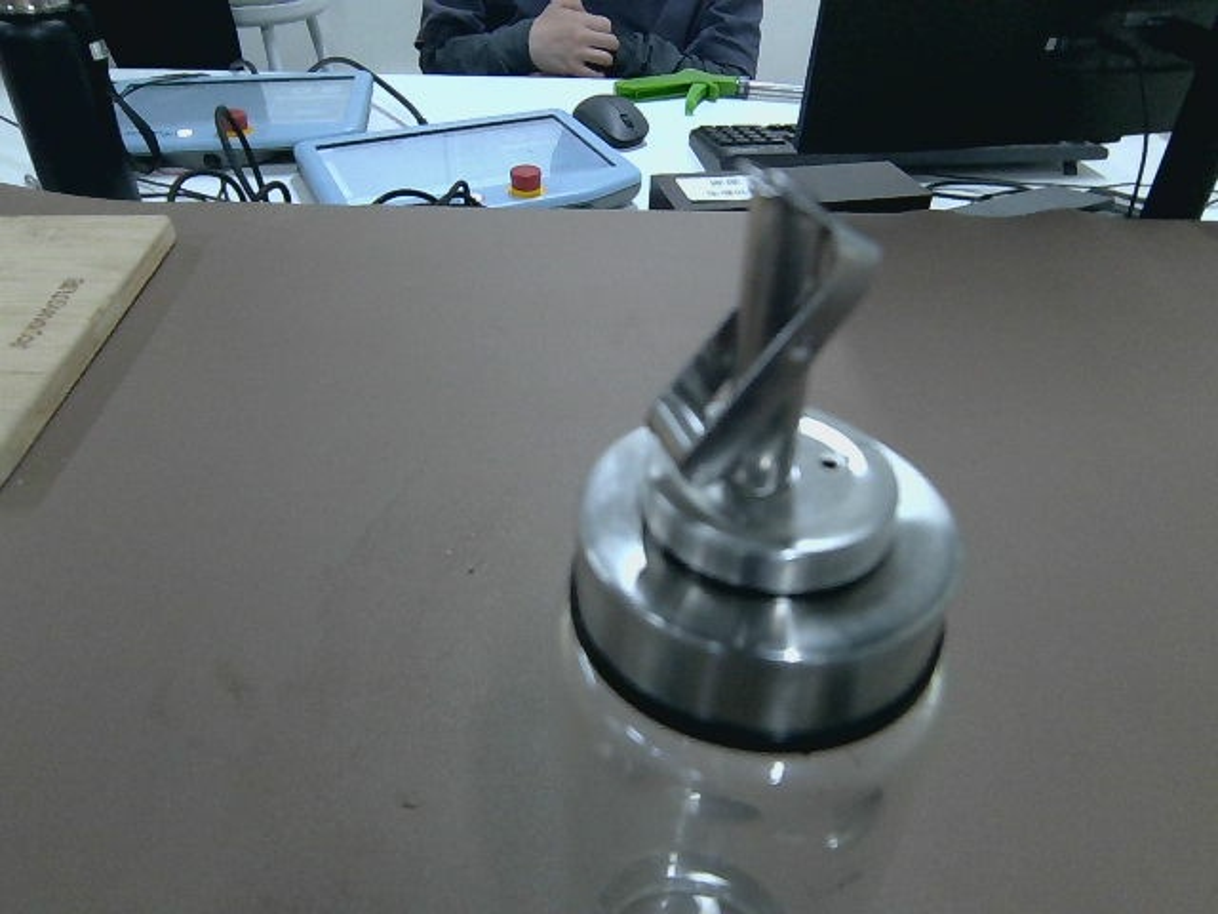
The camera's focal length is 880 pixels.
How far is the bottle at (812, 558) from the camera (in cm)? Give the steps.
Real size ≈ 4.7 cm
Endpoints: (578, 531), (955, 575)
Size in the image = √((955 - 578)² + (575 - 531)²) = 380 px
Depth = focal length · real size / size in the image = 880 · 4.7 / 380 = 10.9 cm
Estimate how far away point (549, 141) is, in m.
0.914
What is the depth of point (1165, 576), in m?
0.343
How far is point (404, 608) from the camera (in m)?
0.317
